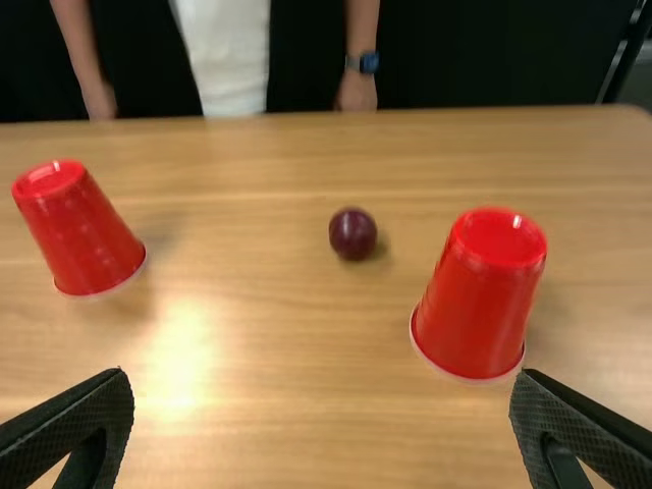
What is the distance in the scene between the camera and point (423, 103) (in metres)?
0.870

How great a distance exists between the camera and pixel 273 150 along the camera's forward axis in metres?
0.593

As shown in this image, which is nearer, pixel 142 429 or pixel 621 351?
pixel 142 429

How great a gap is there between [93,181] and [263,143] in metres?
0.288

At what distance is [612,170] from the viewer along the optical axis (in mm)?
508

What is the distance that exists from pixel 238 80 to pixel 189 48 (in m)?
0.090

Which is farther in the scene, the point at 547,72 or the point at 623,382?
the point at 547,72

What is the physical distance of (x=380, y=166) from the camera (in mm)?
544

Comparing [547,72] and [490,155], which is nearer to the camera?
[490,155]

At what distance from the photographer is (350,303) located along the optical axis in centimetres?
37.6

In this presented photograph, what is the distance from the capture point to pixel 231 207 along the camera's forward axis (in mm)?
496

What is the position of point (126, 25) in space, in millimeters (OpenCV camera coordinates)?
(-310, -355, 629)

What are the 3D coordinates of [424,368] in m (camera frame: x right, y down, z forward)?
(0.086, 0.100, 0.323)

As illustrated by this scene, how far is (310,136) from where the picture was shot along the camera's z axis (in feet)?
2.021

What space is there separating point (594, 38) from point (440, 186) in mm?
672

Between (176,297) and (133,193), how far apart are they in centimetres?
21.4

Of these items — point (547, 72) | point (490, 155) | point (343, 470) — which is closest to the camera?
point (343, 470)

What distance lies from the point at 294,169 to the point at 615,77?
3.631 feet

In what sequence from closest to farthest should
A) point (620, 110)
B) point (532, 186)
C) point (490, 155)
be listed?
point (532, 186) → point (490, 155) → point (620, 110)

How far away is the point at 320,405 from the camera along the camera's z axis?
0.305 meters

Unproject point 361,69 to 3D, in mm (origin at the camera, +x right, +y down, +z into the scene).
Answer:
(73, -308, 687)

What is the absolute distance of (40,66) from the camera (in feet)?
2.519

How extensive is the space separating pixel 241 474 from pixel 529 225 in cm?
26.3
